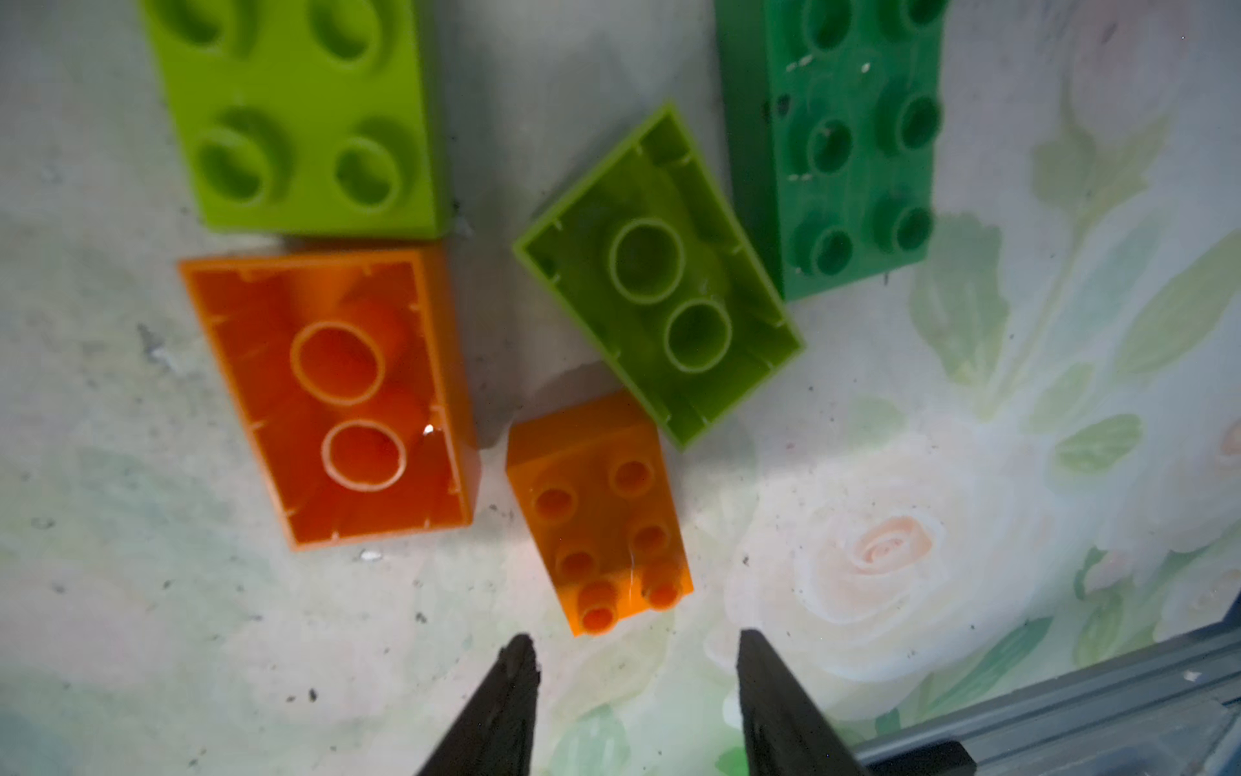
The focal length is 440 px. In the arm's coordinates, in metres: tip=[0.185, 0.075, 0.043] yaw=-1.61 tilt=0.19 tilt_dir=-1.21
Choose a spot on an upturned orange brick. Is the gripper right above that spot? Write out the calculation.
Upturned orange brick: at (337, 396)
Where the gripper would land: (622, 617)
Error right in the image: about -0.047 m
Error up in the image: about 0.056 m
Image right, in the arm's axes = (cos(yaw), sin(yaw)) = (cos(-1.61), sin(-1.61)) = (-0.039, -0.999)
Image up, in the arm's axes = (-sin(yaw), cos(yaw)) = (0.999, -0.039)
Move = error right * image right + error up * image up = -0.047 * (-0.039, -0.999) + 0.056 * (0.999, -0.039) = (0.058, 0.045) m
Target = tip + move = (0.185, 0.075) + (0.058, 0.045) = (0.243, 0.120) m
Length of the move = sqrt(0.058^2 + 0.045^2) = 0.073 m
Lined up (within 0.02 m)? 0.073 >= 0.02, so no
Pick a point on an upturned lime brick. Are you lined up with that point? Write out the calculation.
Upturned lime brick: at (657, 276)
Where the gripper would land: (622, 617)
Error right in the image: about 0.007 m
Error up in the image: about 0.072 m
Image right, in the arm's axes = (cos(yaw), sin(yaw)) = (cos(-1.61), sin(-1.61)) = (-0.039, -0.999)
Image up, in the arm's axes = (-sin(yaw), cos(yaw)) = (0.999, -0.039)
Move = error right * image right + error up * image up = 0.007 * (-0.039, -0.999) + 0.072 * (0.999, -0.039) = (0.072, -0.010) m
Target = tip + move = (0.185, 0.075) + (0.072, -0.010) = (0.257, 0.065) m
Length of the move = sqrt(0.072^2 + (-0.010)^2) = 0.073 m
Lined up (within 0.02 m)? 0.073 >= 0.02, so no
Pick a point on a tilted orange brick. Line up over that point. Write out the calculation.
Tilted orange brick: at (599, 512)
Where the gripper would land: (622, 617)
Error right in the image: about -0.004 m
Error up in the image: about 0.026 m
Image right, in the arm's axes = (cos(yaw), sin(yaw)) = (cos(-1.61), sin(-1.61)) = (-0.039, -0.999)
Image up, in the arm's axes = (-sin(yaw), cos(yaw)) = (0.999, -0.039)
Move = error right * image right + error up * image up = -0.004 * (-0.039, -0.999) + 0.026 * (0.999, -0.039) = (0.026, 0.003) m
Target = tip + move = (0.185, 0.075) + (0.026, 0.003) = (0.211, 0.078) m
Length of the move = sqrt(0.026^2 + 0.003^2) = 0.026 m
Lined up to begin with (within 0.02 m)? 0.026 >= 0.02, so no
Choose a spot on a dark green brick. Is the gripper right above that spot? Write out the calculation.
Dark green brick: at (845, 134)
Where the gripper would land: (622, 617)
Error right in the image: about 0.038 m
Error up in the image: about 0.094 m
Image right, in the arm's axes = (cos(yaw), sin(yaw)) = (cos(-1.61), sin(-1.61)) = (-0.039, -0.999)
Image up, in the arm's axes = (-sin(yaw), cos(yaw)) = (0.999, -0.039)
Move = error right * image right + error up * image up = 0.038 * (-0.039, -0.999) + 0.094 * (0.999, -0.039) = (0.092, -0.042) m
Target = tip + move = (0.185, 0.075) + (0.092, -0.042) = (0.277, 0.033) m
Length of the move = sqrt(0.092^2 + (-0.042)^2) = 0.101 m
Lined up (within 0.02 m)? 0.101 >= 0.02, so no
